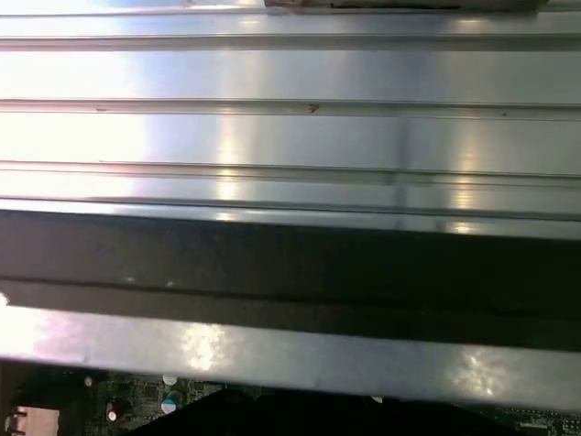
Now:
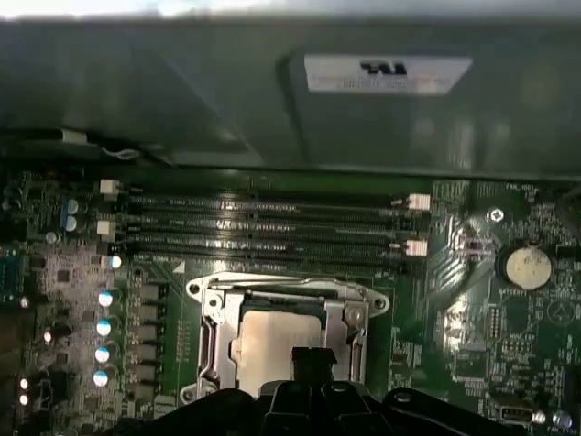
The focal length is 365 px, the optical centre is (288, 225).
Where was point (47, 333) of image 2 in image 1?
[110, 412]
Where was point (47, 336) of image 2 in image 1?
[112, 416]
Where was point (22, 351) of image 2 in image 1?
[83, 426]
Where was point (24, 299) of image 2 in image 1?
[88, 379]
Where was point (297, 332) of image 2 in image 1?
hidden
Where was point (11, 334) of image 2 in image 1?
[76, 413]
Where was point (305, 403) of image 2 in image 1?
on the gripper
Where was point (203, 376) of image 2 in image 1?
out of view
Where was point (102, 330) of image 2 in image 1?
[166, 408]
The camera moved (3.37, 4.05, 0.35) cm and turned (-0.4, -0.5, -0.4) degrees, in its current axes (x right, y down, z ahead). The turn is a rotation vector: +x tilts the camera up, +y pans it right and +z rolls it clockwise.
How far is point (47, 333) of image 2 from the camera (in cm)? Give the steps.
In image 1: (110, 412)
Lens distortion: small
Corrected for the turn = (110, 412) rotated by (0.4, 0.5, 0.4) degrees = (113, 407)
Disparity in y = 407 − 333 = 74 px
Pixels from centre = 407 − 225 = 182 px
Depth = (focal length × move down − pixels from centre × move ahead) / disparity = (365 × 4.05 − 182 × 0.35) / 74 = (1478.25 − 63.7) / 74 = 1414.55 / 74 = 19.1 cm
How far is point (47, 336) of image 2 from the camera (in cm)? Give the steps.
In image 1: (112, 416)
Lens distortion: small
Corrected for the turn = (112, 416) rotated by (0.4, 0.5, 0.4) degrees = (115, 411)
Disparity in y = 411 − 336 = 75 px
Pixels from centre = 411 − 225 = 186 px
Depth = (focal length × move down − pixels from centre × move ahead) / disparity = (365 × 4.05 − 186 × 0.35) / 75 = (1478.25 − 65.1) / 75 = 1413.15 / 75 = 18.8 cm
